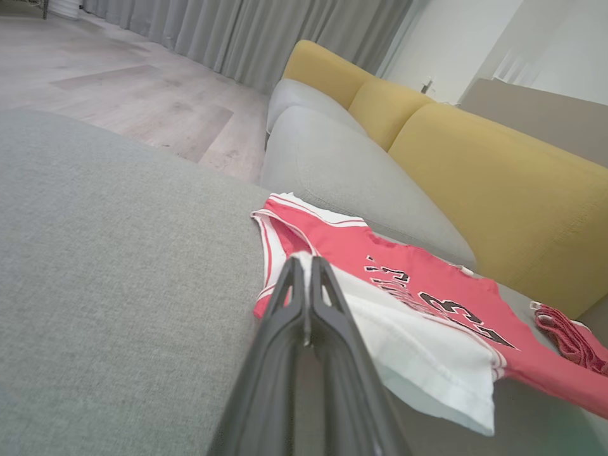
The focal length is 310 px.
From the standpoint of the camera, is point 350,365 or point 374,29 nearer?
point 350,365

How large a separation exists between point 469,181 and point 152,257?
1.038 meters

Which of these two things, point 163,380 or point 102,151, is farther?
point 102,151

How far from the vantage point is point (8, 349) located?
0.158 metres

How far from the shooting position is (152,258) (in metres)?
0.249

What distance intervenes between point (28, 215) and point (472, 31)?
2.409 meters

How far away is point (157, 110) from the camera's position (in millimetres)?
1619

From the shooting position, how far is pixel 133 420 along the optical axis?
0.159 m

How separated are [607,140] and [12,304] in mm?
1405

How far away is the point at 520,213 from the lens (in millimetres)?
800

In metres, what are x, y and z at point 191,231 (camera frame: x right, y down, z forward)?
(-0.108, 0.003, 0.297)

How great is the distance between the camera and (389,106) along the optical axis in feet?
6.180

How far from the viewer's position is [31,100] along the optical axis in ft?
3.729

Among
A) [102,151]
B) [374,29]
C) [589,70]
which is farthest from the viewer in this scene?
[374,29]

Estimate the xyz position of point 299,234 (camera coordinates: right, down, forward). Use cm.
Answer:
(-0.6, 0.7, 35.7)

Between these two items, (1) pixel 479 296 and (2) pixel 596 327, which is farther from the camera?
(2) pixel 596 327

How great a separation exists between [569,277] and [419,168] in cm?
73.2

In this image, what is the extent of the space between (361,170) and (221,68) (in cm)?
304.5

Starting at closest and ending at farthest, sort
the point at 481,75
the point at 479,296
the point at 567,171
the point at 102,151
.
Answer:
the point at 102,151, the point at 479,296, the point at 567,171, the point at 481,75

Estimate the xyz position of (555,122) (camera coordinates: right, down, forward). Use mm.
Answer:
(946, -399, 1149)

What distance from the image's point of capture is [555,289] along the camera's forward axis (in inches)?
29.93

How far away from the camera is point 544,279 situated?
0.744 meters

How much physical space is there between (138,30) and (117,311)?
3.859m
